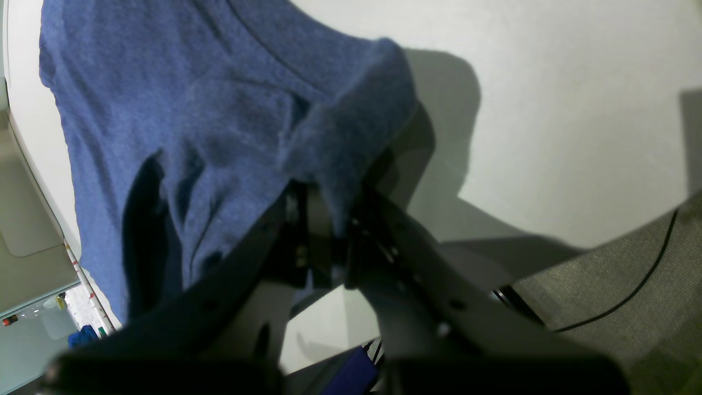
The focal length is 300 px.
<question>Distance of the surface at (413, 167) from the lens?</question>
<answer>13.0 centimetres</answer>
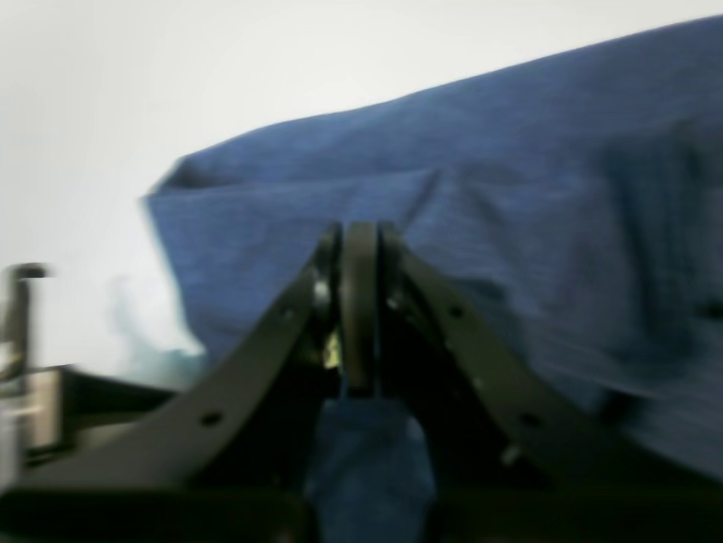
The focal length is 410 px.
<question>Distance of the surface at (121, 28) from the lens?</question>
<answer>20.6 centimetres</answer>
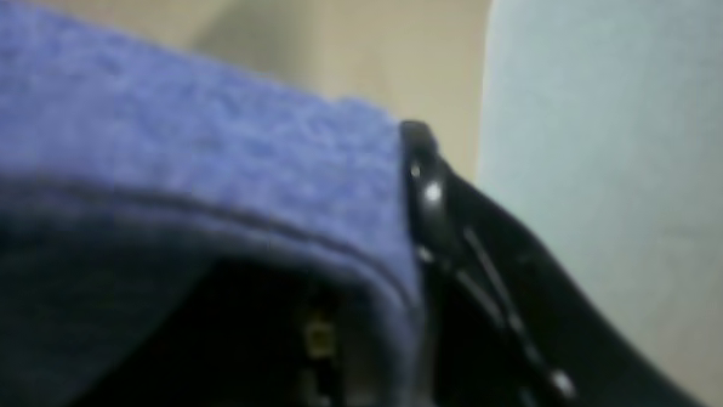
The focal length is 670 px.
<question>Distance of the surface at (614, 21) from the lens?</question>
<answer>35.0 centimetres</answer>
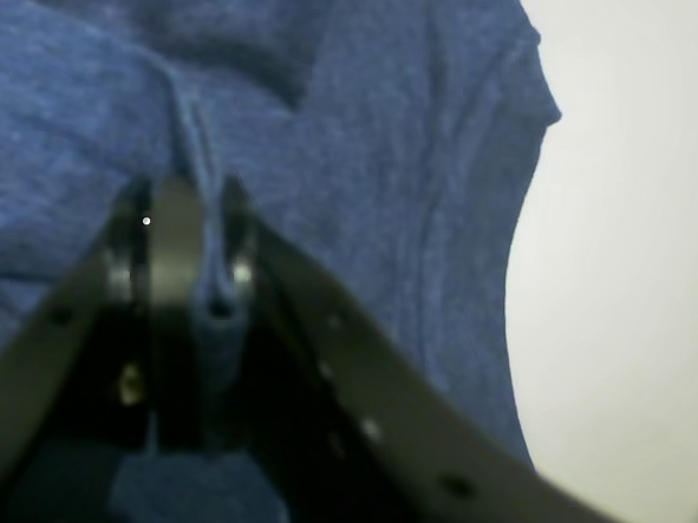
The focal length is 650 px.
<question>Distance of the surface at (4, 401) from the lens?</question>
<answer>6.4 centimetres</answer>
